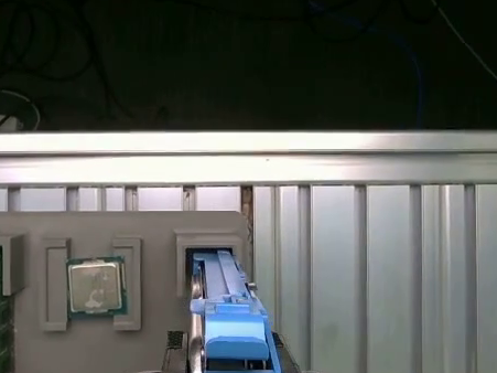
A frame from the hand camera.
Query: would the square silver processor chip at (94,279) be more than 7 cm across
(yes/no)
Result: No.
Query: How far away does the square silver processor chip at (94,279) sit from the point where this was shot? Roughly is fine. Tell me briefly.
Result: The square silver processor chip at (94,279) appears at a camera distance of 28 cm.
